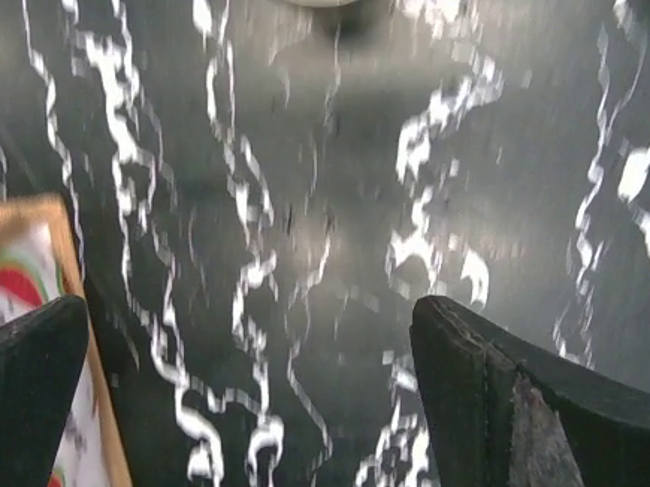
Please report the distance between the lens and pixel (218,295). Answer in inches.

Around 12.8 inches

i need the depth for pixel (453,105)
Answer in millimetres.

Around 289 millimetres

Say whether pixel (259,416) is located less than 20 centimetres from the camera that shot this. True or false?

False

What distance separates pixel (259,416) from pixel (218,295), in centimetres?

Around 7.8 centimetres

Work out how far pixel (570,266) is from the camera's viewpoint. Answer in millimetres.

Around 307 millimetres

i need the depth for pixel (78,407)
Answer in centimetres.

Around 30.9 centimetres

